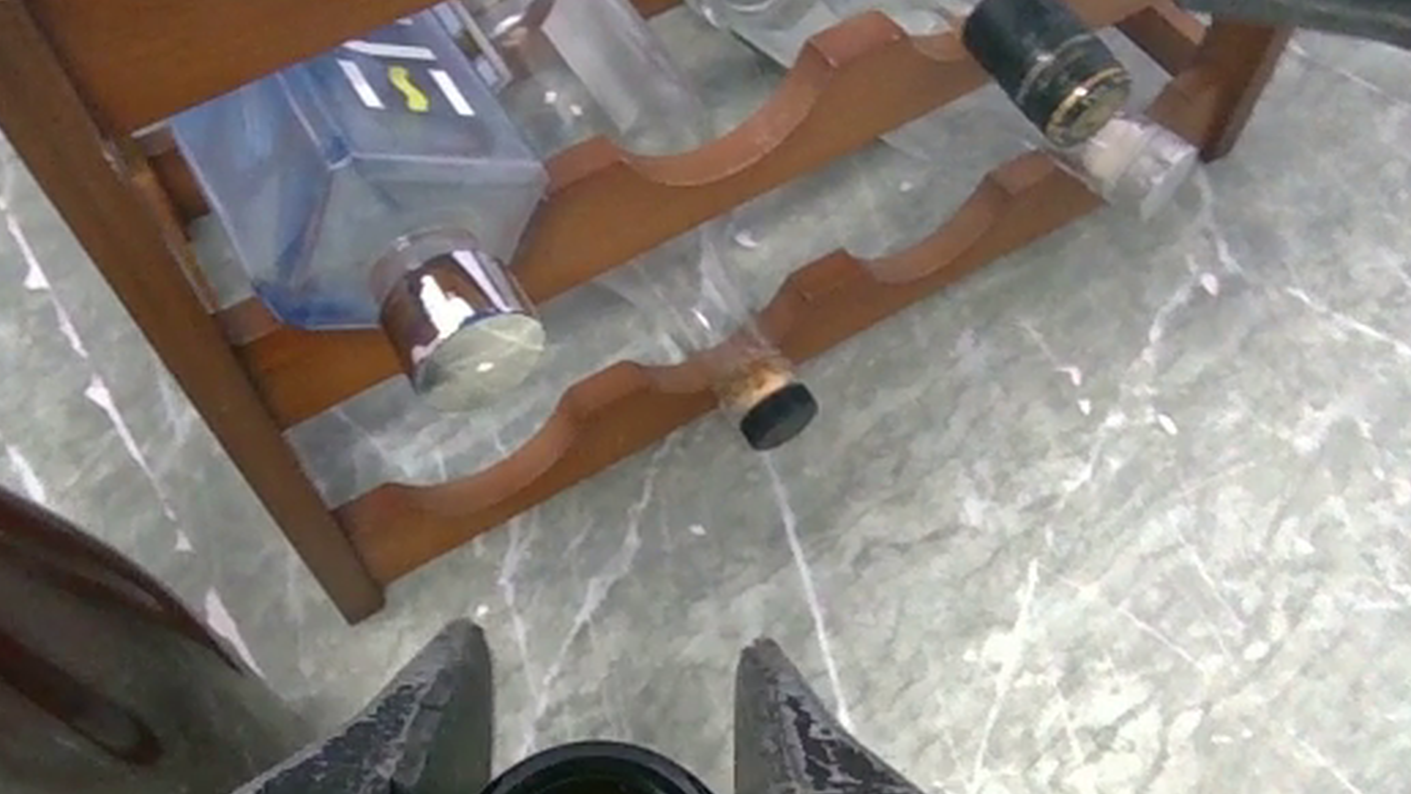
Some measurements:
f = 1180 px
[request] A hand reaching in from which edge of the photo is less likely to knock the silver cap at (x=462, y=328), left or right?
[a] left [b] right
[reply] [b]
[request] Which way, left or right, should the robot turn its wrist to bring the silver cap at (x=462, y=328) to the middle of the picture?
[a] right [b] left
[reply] [b]
